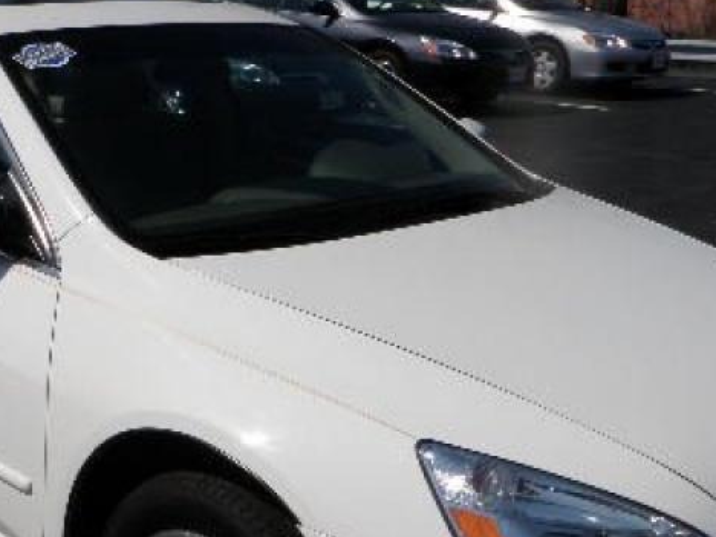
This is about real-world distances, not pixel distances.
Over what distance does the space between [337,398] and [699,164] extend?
9.22 meters

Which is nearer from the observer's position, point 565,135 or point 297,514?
point 297,514

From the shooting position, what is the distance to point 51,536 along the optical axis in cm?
294

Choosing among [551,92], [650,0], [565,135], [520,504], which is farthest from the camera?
[650,0]

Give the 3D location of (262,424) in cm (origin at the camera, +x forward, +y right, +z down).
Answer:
(248, -18, 29)

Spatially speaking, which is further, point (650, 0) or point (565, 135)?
point (650, 0)

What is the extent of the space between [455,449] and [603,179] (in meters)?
8.36

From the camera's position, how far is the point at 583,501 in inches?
90.9

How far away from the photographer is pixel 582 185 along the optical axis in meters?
10.2

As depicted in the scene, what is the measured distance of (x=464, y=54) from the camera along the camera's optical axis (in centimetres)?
1458

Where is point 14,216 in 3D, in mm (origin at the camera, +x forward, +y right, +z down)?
(3055, -782, -120)

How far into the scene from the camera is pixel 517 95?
16.7 metres

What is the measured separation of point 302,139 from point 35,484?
4.07ft

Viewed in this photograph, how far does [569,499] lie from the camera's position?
231cm

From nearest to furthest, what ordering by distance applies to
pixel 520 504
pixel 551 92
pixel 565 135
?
pixel 520 504 < pixel 565 135 < pixel 551 92

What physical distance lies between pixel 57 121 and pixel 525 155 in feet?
29.3

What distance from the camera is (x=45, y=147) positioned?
3140 millimetres

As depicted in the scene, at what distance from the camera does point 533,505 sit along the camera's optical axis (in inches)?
90.7

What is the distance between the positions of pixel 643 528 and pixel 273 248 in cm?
109

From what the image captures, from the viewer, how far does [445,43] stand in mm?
14500

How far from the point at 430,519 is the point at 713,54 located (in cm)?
1766

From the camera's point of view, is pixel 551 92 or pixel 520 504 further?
pixel 551 92

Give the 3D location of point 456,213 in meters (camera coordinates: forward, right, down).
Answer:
(3.50, 0.25, -0.14)
